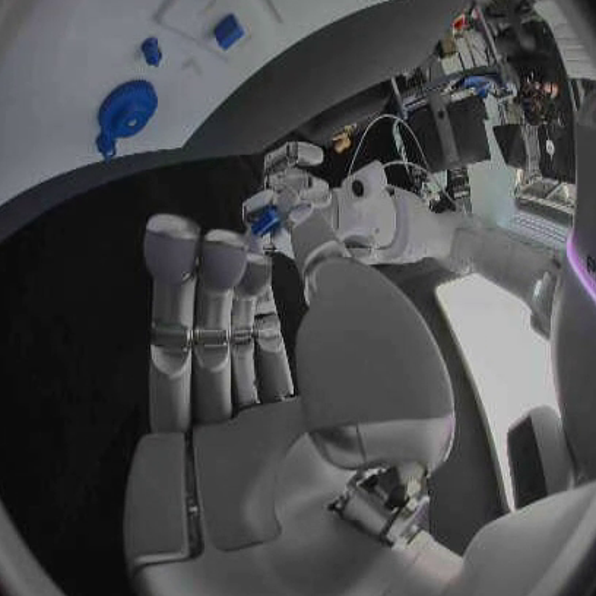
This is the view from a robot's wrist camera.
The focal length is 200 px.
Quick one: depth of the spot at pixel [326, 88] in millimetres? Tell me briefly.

367 millimetres from the camera.

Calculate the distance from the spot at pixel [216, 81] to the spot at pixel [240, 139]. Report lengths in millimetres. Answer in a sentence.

My estimate is 276 millimetres.

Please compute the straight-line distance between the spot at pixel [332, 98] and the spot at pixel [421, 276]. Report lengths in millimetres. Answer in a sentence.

My estimate is 2776 millimetres.

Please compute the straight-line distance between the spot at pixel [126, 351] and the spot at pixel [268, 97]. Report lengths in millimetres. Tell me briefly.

Looks like 654 millimetres.

